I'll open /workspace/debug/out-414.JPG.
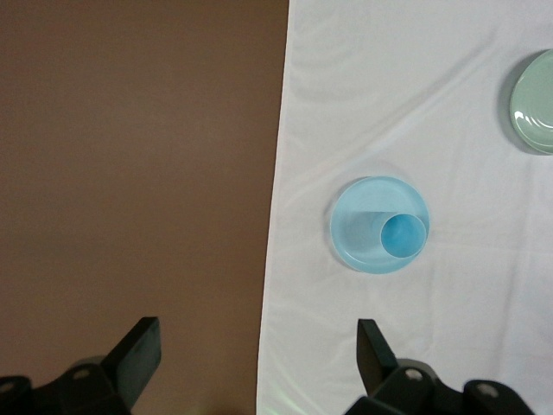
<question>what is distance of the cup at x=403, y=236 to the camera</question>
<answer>The depth is 58.4 centimetres.</answer>
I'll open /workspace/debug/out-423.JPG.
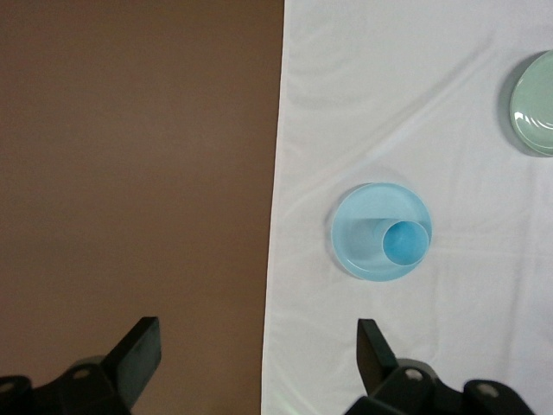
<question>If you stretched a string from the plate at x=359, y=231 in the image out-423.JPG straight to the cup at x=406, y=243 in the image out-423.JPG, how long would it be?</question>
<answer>Around 8.8 centimetres.</answer>
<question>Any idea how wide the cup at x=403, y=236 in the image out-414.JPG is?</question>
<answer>7.2 centimetres wide.</answer>
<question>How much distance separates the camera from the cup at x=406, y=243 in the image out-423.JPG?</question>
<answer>I'd estimate 57.6 centimetres.</answer>
